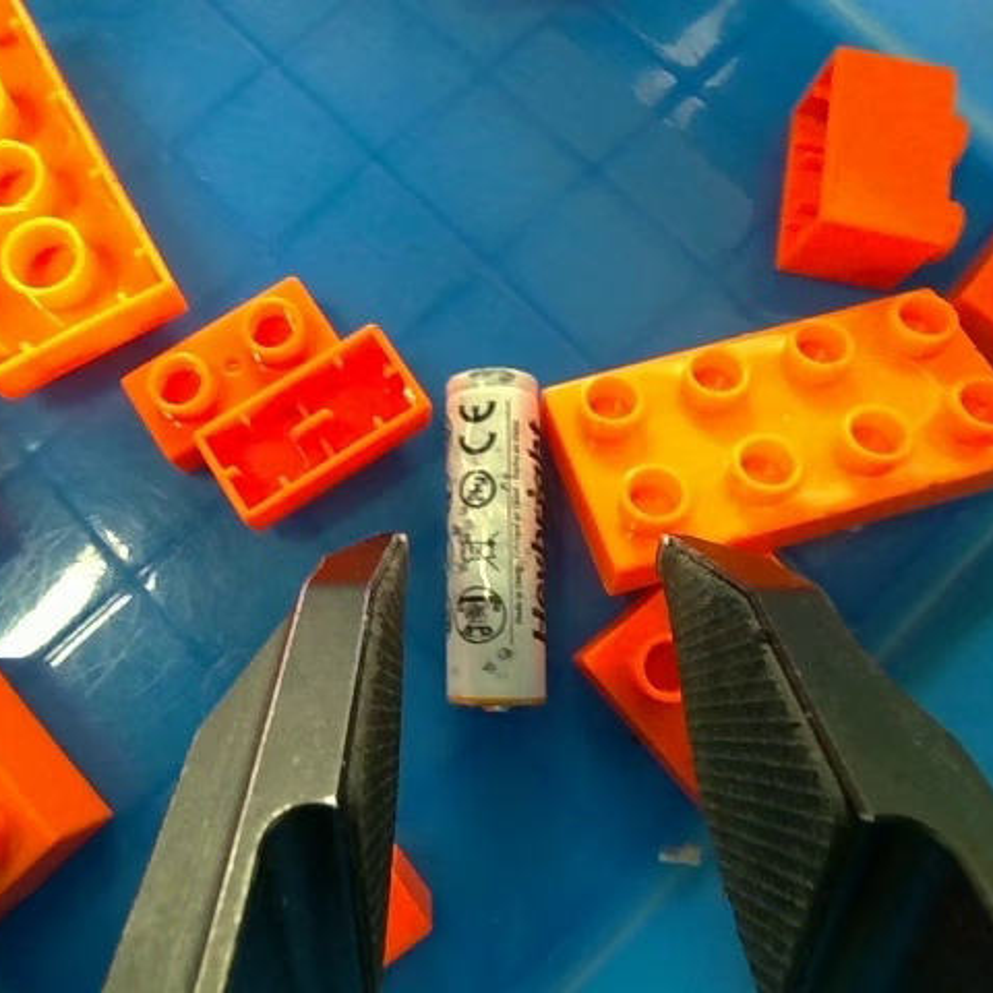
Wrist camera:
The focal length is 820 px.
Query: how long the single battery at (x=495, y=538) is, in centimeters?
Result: Around 4.7 centimeters, longest side.
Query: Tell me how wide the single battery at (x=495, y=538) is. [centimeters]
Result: Probably around 1.3 centimeters.
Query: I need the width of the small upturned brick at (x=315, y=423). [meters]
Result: I'd estimate 0.017 meters.
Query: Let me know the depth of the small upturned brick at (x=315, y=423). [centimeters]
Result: 12.0 centimeters from the camera.
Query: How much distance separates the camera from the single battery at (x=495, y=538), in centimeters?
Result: Its depth is about 11.3 centimeters.
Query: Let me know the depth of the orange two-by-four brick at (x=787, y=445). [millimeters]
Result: The depth is 110 millimeters.
